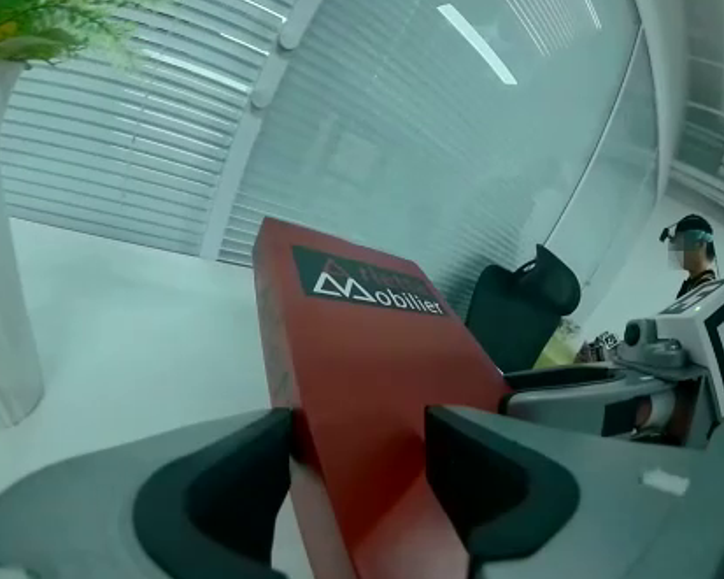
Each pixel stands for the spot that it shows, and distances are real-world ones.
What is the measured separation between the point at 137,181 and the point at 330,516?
0.489 m

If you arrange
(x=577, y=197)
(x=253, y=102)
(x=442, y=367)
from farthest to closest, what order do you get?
(x=577, y=197), (x=253, y=102), (x=442, y=367)

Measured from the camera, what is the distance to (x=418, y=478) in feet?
0.290

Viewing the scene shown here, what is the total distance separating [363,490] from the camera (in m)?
0.075

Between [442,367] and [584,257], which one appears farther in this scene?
[584,257]

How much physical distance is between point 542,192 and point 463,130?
0.458 metres

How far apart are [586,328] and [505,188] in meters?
1.948

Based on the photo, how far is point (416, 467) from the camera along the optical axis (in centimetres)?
9.1

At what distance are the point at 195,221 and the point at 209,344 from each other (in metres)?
0.239

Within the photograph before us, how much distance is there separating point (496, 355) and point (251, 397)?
2.715ft

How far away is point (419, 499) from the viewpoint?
0.082 meters

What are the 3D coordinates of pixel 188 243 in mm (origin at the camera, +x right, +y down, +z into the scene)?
(-306, -82, 411)

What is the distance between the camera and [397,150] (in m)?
0.498

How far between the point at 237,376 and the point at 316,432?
0.231m

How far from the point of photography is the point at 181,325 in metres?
0.284

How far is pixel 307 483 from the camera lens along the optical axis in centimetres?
7.9

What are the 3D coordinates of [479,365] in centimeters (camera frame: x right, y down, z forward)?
(7.0, 4.5, 14.7)

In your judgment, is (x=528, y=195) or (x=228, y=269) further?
(x=528, y=195)

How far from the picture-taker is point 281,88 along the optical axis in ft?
1.138

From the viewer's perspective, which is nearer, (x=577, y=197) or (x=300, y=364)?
(x=300, y=364)

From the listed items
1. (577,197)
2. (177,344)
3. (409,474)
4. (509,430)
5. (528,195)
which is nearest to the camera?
(509,430)

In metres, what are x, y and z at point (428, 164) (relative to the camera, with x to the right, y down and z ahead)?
(0.149, -0.278, 0.547)

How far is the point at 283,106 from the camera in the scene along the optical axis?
365 mm
